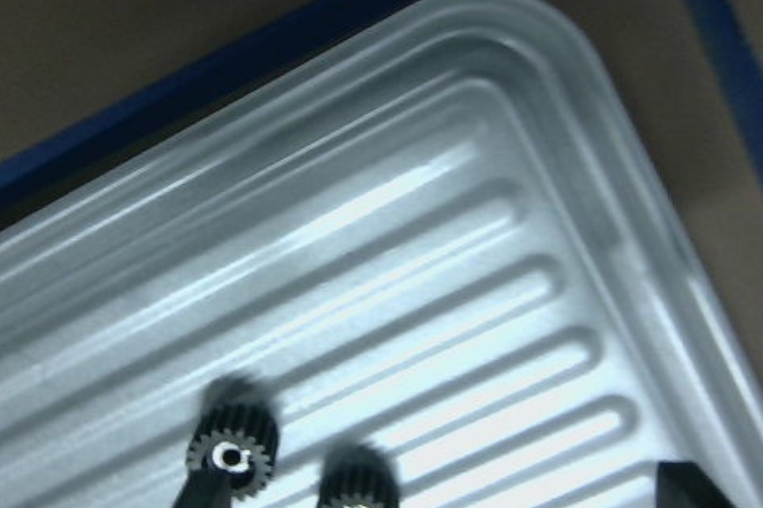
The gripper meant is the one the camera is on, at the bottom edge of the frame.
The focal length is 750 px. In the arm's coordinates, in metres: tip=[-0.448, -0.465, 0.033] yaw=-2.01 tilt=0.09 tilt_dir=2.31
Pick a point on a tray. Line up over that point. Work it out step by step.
Tray: pixel (510, 137)
Where the gripper would land: (436, 432)
Offset right in the image ≈ 0.018 m
Offset up in the image ≈ 0.075 m
Image right, in the arm's axes = (cos(yaw), sin(yaw)) = (cos(-2.01), sin(-2.01)) = (-0.425, -0.905)
Image up, in the arm's axes = (-sin(yaw), cos(yaw)) = (0.905, -0.425)
Move = offset right · image right + offset up · image up = 0.018 · (-0.425, -0.905) + 0.075 · (0.905, -0.425) = (0.060, -0.048) m
New position = tip + move = (-0.448, -0.465) + (0.060, -0.048) = (-0.388, -0.513) m
Distance to move = √(0.060² + (-0.048)²) = 0.077 m
Lined up already (within 0.02 m)? 0.077 ≥ 0.02, so no
